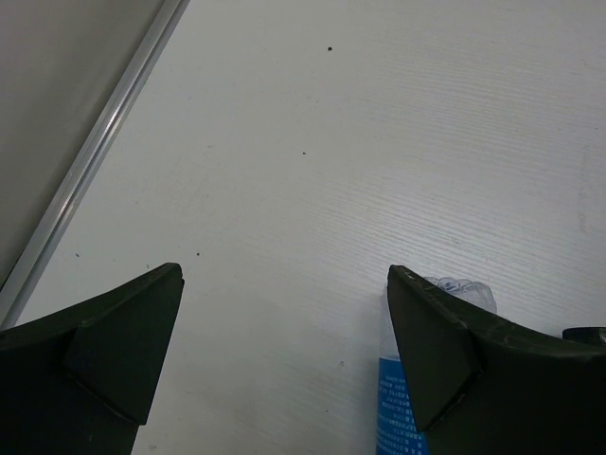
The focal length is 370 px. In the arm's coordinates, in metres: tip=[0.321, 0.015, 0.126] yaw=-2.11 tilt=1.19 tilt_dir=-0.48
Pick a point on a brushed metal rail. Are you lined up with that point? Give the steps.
Brushed metal rail: at (20, 284)
Spot straight below the gripper: (313, 305)
Offset right in the picture: about -0.275 m
Offset up in the picture: about 0.025 m
Picture right, in the arm's axes = (cos(yaw), sin(yaw)) = (cos(-2.11), sin(-2.11)) = (-0.513, -0.858)
Picture up, in the arm's axes = (-sin(yaw), cos(yaw)) = (0.858, -0.513)
Move = offset right * picture right + offset up * picture up = -0.275 * (-0.513, -0.858) + 0.025 * (0.858, -0.513) = (0.163, 0.223) m
Goal = tip + move = (0.321, 0.015) + (0.163, 0.223) = (0.484, 0.238) m
Length of the move = sqrt(0.163^2 + 0.223^2) = 0.276 m
Lined up (within 0.02 m)? 0.276 >= 0.02, so no
